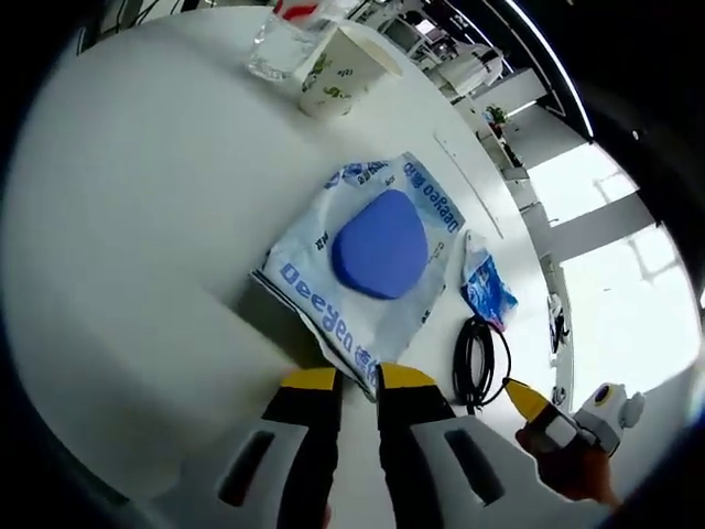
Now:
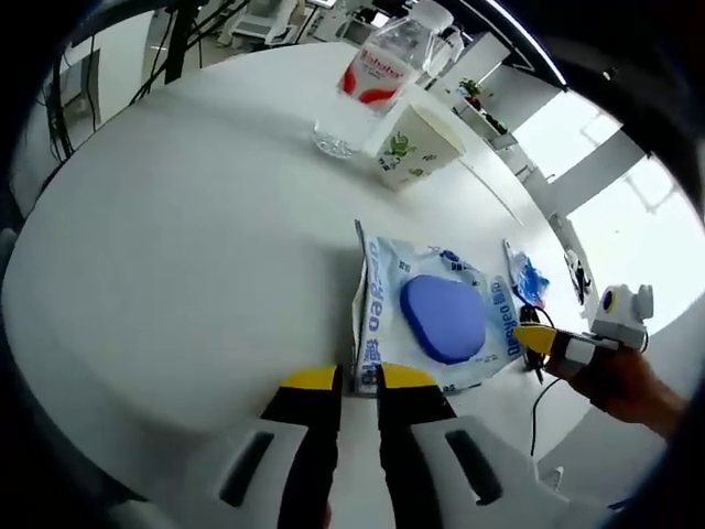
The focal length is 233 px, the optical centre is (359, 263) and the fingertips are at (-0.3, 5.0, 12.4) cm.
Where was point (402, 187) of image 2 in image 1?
[320, 113]
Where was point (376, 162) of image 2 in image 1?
[301, 86]
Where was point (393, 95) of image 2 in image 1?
[315, 11]
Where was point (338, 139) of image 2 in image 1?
[266, 60]
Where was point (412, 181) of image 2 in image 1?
[332, 107]
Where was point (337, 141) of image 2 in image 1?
[265, 62]
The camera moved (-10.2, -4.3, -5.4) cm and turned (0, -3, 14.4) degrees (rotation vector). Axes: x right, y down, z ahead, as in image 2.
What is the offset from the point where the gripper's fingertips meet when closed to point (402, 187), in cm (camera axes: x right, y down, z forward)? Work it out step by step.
Same point in image 1: (320, 113)
Lens distortion: too large to triangulate
Estimated depth ≈ 23.0 cm
Right of the camera ≈ 4.5 cm
Down from the camera ≈ -7.8 cm
From the fingertips = (right, down, depth) - fingertips = (4.5, -7.8, 23.0) - (-0.3, 5.0, 12.4) = (4.8, -12.8, 10.6) cm
Between the fingers? no
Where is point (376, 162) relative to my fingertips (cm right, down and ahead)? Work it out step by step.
Same point in image 1: (301, 86)
Lens distortion: too large to triangulate
Estimated depth ≈ 22.5 cm
Right of the camera ≈ 1.7 cm
Down from the camera ≈ -10.4 cm
From the fingertips = (right, down, depth) - fingertips = (1.7, -10.4, 22.5) - (-0.3, 5.0, 12.4) = (2.0, -15.4, 10.1) cm
Between the fingers? no
